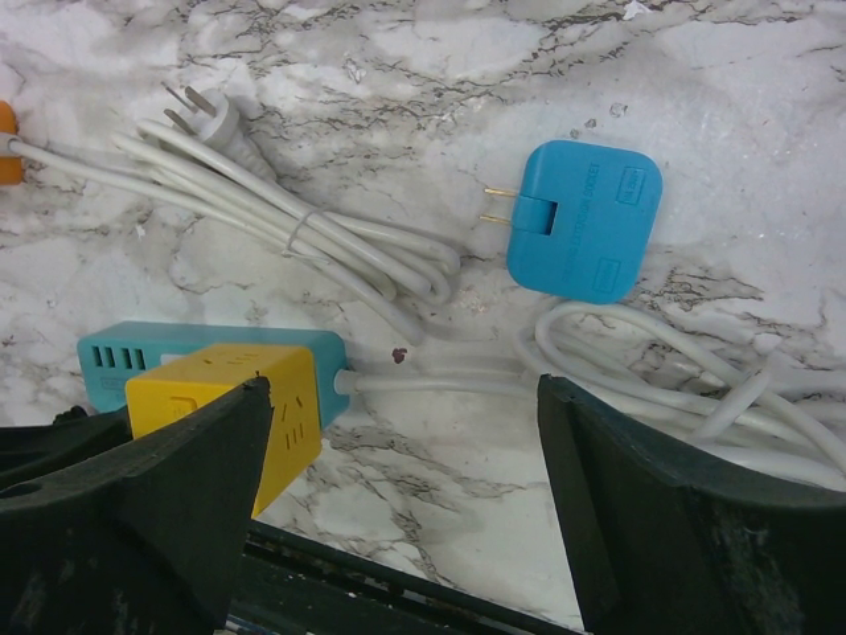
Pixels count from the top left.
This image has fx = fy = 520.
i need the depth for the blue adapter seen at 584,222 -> about 217 millimeters
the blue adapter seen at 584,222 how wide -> about 58 millimeters
